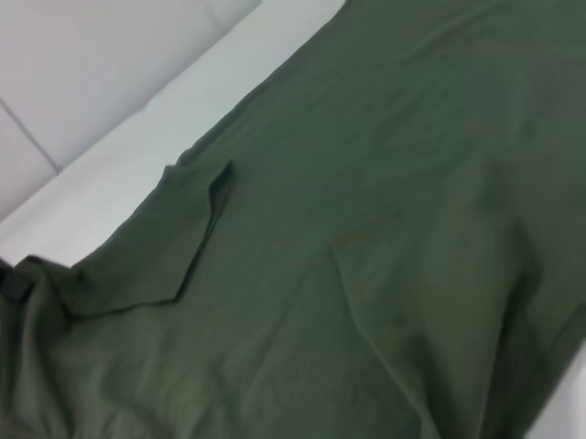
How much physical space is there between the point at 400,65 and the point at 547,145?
23.6cm

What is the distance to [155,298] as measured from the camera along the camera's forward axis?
1.430ft

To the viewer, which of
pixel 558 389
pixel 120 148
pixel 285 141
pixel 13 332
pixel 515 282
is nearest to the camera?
pixel 558 389

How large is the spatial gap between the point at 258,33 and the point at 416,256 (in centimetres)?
69.2

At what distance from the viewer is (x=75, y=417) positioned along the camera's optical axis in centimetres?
36.8

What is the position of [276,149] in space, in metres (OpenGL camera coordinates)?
(-0.021, 0.071, -0.546)

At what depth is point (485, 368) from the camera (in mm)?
250

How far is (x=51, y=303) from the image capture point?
48.0cm

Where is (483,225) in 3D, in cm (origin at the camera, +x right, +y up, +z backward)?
(11.0, -0.2, -33.0)

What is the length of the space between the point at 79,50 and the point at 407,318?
75.5 cm

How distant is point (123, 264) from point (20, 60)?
0.476m

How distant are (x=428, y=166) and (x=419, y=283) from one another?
0.383 ft

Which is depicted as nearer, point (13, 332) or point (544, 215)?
point (544, 215)

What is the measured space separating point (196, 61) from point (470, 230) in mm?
762

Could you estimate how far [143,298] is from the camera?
44.4 centimetres

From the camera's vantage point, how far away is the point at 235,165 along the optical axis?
56.2 cm

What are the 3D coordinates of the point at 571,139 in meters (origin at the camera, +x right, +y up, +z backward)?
(0.172, 0.052, -0.353)

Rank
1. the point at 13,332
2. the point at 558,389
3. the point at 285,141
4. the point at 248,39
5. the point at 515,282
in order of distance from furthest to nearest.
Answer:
the point at 248,39 → the point at 285,141 → the point at 13,332 → the point at 515,282 → the point at 558,389

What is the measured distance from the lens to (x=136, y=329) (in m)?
0.417

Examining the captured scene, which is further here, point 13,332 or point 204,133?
point 204,133

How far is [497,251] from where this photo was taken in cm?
30.4

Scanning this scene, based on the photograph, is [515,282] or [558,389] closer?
[558,389]

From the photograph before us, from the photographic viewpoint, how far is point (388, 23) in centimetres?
66.7
